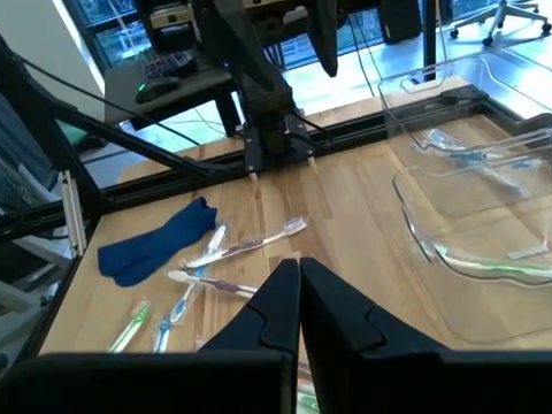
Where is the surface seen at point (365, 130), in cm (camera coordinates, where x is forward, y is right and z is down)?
(69.1, 16.4, -14.1)

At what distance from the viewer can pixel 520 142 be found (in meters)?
0.43

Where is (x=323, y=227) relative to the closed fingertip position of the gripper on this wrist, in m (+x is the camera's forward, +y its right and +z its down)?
(0.420, 0.059, 0.010)

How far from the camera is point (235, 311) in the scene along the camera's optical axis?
1.464 feet

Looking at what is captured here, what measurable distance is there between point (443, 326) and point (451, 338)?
0.049ft

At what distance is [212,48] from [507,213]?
0.41 metres

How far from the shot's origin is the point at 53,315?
1.708 ft

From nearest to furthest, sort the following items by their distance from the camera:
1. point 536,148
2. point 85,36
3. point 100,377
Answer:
point 100,377, point 536,148, point 85,36

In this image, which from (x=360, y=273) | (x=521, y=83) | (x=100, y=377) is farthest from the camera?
(x=521, y=83)

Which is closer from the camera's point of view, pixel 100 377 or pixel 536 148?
pixel 100 377

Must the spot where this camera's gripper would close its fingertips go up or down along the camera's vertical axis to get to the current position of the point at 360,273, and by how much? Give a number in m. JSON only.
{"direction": "down", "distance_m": 0.061}

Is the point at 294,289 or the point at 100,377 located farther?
the point at 294,289

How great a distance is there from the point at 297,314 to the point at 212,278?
0.44 metres

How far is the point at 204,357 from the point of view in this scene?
0.115 ft

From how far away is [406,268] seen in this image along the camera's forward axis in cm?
43.7

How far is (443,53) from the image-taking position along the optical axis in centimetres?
303.7

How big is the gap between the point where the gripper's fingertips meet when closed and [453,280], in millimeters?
357

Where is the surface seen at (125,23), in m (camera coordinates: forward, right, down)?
(3.332, -1.365, -1.667)

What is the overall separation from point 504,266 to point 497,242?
0.04m

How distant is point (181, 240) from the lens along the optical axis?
57.0 cm

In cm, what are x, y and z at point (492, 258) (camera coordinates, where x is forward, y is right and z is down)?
(41.8, 24.1, 5.7)

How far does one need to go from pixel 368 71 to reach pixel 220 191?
2.82 metres

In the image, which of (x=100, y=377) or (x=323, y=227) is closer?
(x=100, y=377)

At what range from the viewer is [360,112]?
764 millimetres

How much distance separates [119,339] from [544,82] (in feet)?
9.13

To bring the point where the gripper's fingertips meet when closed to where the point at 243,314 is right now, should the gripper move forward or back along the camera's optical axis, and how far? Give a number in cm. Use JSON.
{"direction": "back", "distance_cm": 4.0}

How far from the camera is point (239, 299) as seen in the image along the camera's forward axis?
18.02 inches
